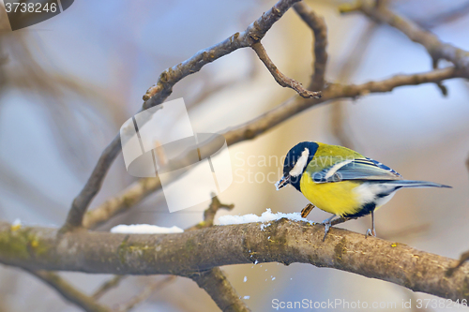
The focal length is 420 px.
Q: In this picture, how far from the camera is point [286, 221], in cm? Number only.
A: 26.6
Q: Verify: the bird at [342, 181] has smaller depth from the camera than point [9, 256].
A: Yes.
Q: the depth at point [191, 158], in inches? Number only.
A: 17.2
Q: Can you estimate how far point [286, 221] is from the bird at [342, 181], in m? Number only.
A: 0.060
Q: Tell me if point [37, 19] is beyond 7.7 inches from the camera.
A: Yes.
